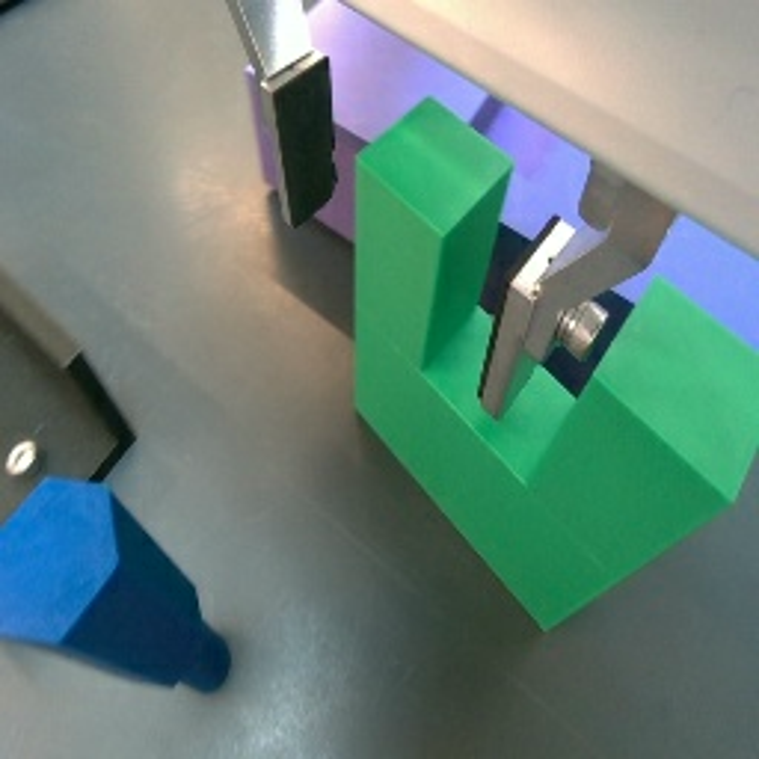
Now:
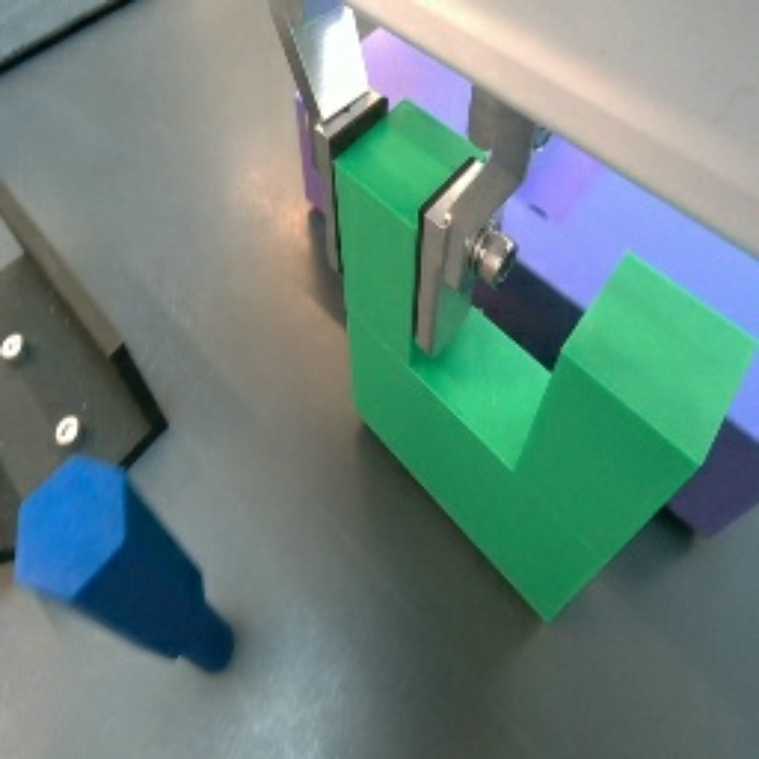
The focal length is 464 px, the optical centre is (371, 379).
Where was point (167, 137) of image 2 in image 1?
[105, 129]
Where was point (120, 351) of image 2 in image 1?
[76, 362]
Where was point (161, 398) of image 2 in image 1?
[125, 409]
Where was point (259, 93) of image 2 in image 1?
[202, 75]
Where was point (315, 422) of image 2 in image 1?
[295, 412]
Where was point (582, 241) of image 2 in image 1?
[556, 193]
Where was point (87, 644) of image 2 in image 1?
[65, 688]
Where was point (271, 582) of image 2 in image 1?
[264, 586]
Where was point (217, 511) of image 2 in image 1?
[199, 520]
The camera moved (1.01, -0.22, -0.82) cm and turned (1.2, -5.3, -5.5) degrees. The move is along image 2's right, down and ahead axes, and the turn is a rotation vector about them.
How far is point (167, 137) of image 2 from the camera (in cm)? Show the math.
In image 1: (105, 129)
Lens distortion: small, but non-square pixels can throw off triangulation
Estimated depth ~ 29.5 cm
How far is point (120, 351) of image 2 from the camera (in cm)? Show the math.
In image 1: (76, 362)
Lens distortion: small
With the camera's turn undone = (76, 362) rotated by (-1.2, 5.3, 5.5) degrees = (136, 348)
Parallax in x = 136 - 120 = 16 px
Pixels from centre = 136 - 371 = -235 px
Depth = (focal length * move right - pixels from centre * move ahead) / parallax = (464 * 1.01 - (-235) * (-0.82)) / 16 = (468.64 - 192.7) / 16 = 275.94 / 16 = 17.2 cm
